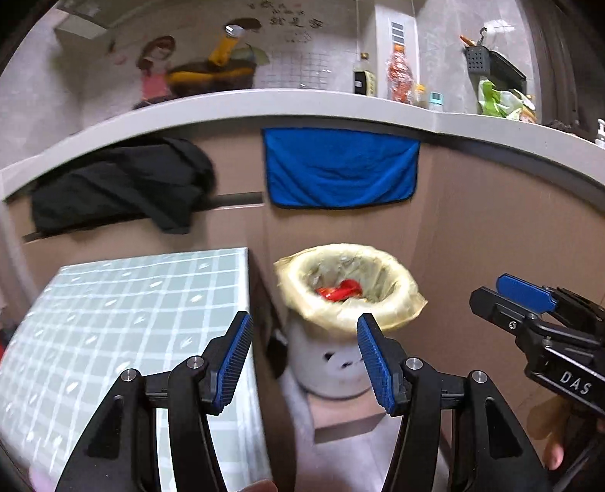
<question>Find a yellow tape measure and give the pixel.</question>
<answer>Not in frame</answer>
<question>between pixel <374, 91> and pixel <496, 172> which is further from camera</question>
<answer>Pixel <374, 91></answer>
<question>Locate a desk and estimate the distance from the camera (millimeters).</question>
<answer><122, 302>, 336 mm</answer>
